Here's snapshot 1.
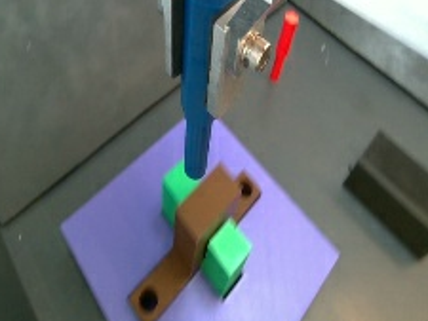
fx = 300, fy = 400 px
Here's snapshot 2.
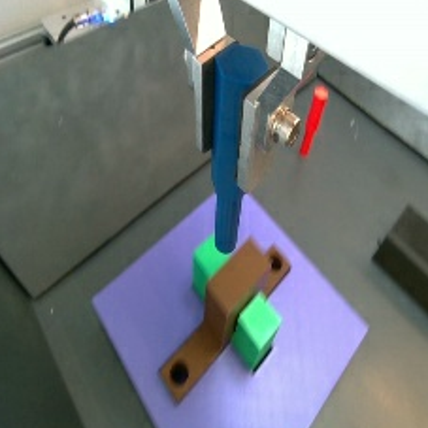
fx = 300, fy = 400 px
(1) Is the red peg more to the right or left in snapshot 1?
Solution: right
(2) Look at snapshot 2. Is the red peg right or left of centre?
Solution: right
